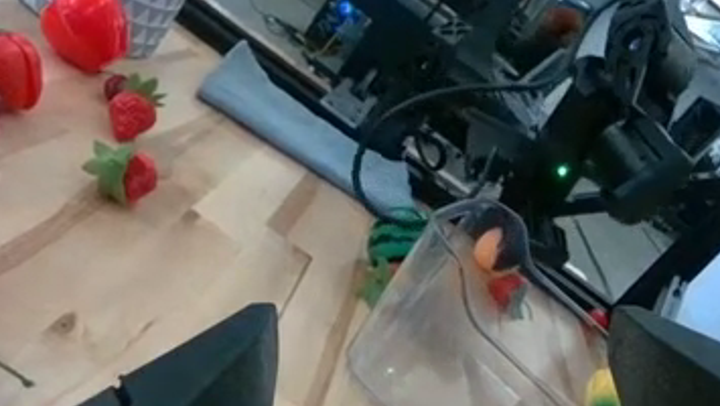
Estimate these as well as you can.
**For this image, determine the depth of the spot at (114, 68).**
~454 millimeters

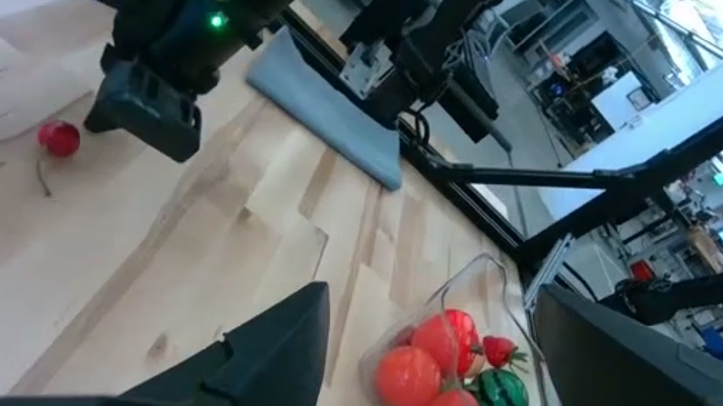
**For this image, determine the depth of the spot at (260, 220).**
~421 millimeters

